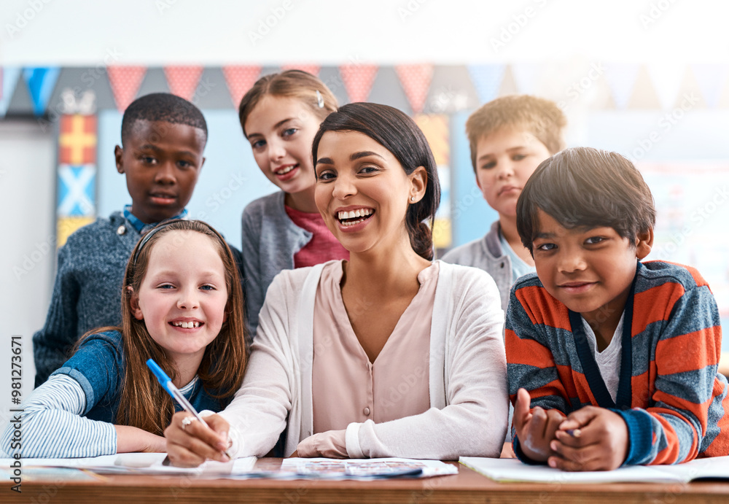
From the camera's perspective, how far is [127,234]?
5.32 ft

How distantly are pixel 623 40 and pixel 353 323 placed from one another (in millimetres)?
3042

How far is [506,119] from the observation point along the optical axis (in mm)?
1751

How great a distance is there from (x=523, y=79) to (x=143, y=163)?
8.36 feet

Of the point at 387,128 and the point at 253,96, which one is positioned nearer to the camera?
the point at 387,128

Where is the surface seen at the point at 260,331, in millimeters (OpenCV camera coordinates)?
(-230, 176, 1301)

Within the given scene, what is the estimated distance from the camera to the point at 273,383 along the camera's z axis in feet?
3.92

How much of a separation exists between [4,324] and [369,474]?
3.45m

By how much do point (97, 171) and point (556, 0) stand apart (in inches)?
113

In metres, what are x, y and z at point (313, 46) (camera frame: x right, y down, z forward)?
(-0.30, -1.23, 3.50)

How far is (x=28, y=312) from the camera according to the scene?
3475 mm

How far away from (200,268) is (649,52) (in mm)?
3289

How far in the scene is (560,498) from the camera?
730 mm

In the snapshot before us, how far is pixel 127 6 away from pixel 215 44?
522 mm

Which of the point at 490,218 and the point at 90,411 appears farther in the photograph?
the point at 490,218

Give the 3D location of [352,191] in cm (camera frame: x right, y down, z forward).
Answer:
(-3, -13, 125)

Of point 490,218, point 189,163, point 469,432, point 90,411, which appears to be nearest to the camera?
point 469,432

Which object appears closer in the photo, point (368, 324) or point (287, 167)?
point (368, 324)

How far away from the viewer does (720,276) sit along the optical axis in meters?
3.46

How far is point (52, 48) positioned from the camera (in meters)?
3.47

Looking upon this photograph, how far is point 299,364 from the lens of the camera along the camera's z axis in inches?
49.5

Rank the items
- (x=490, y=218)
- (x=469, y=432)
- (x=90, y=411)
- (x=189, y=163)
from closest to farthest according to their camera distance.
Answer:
(x=469, y=432) < (x=90, y=411) < (x=189, y=163) < (x=490, y=218)

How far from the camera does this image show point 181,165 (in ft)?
5.32
